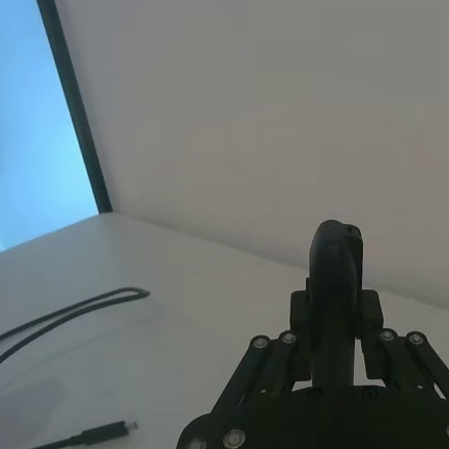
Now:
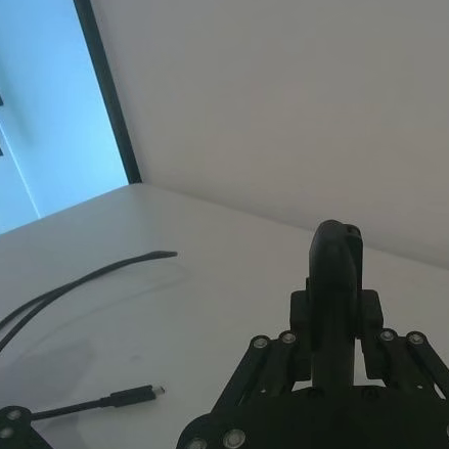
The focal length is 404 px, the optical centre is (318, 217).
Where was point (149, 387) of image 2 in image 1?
[122, 423]
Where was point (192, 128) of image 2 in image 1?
[165, 161]
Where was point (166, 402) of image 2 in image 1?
[139, 438]
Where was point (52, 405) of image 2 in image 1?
[20, 447]
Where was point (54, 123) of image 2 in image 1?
[19, 149]
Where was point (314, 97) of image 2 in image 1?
[283, 138]
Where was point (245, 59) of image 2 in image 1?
[218, 100]
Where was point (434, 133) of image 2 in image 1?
[394, 174]
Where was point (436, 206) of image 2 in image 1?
[397, 240]
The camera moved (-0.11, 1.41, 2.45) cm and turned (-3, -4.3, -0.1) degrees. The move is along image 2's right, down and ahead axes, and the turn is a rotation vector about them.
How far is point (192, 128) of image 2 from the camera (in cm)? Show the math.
Match in image 1: (165, 161)
Lens distortion: small
Without the rotation = (165, 161) rotated by (3, 4.3, 0.1) degrees = (198, 141)
Shift in y = 141 - 128 = 13 px
Pixels from centre = 141 - 217 = -76 px
Depth = (focal length * move down - pixels from centre * move ahead) / shift = (404 * 1.41 - (-76) * 2.45) / 13 = (569.64 - (-186.2)) / 13 = 755.84 / 13 = 58.1 cm
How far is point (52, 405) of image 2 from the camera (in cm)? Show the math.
Match in image 1: (20, 447)
Lens distortion: small
Without the rotation = (20, 447) rotated by (3, 4.3, 0.1) degrees = (71, 409)
Shift in x = 71 - 52 = 19 px
Pixels from centre = 71 - 318 = -247 px
Depth = (focal length * move right - pixels from centre * move ahead) / shift = (404 * (-0.11) - (-247) * 2.45) / 19 = (-44.44 - (-605.15)) / 19 = 560.71 / 19 = 29.5 cm
